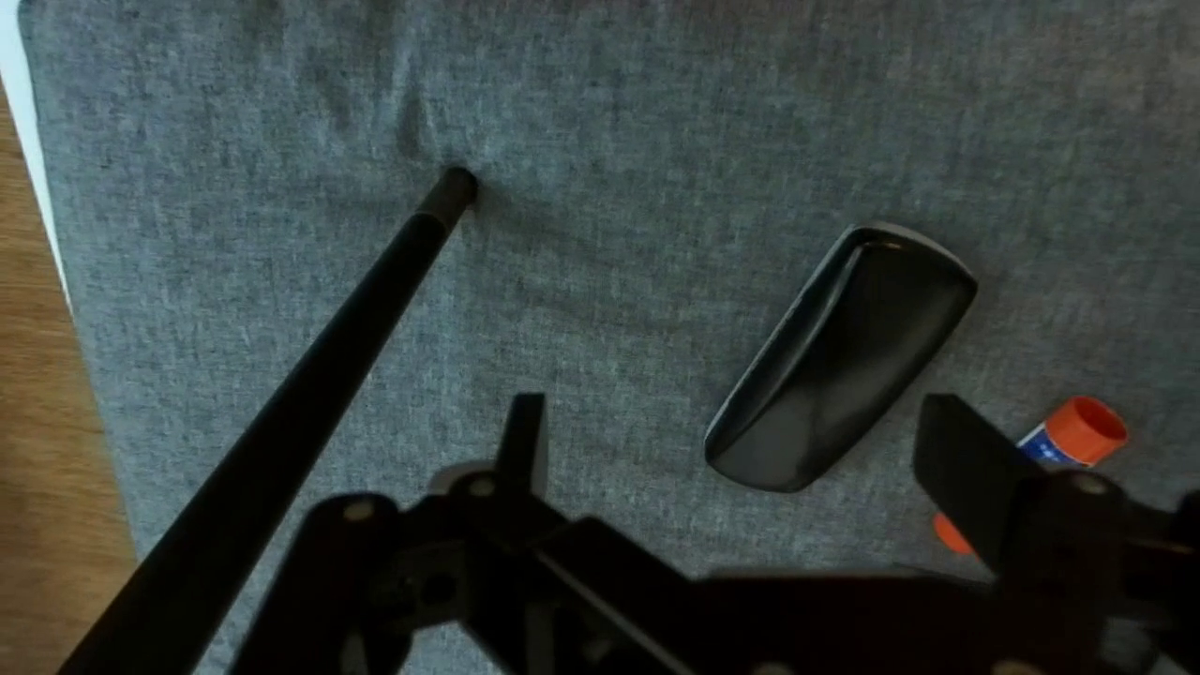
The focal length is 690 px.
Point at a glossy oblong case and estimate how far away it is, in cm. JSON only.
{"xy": [839, 365], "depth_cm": 30.9}
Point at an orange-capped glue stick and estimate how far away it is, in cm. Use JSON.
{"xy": [1078, 436], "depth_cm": 30.3}
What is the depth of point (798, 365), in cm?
31.2
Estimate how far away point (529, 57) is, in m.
0.31
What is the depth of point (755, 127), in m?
0.30
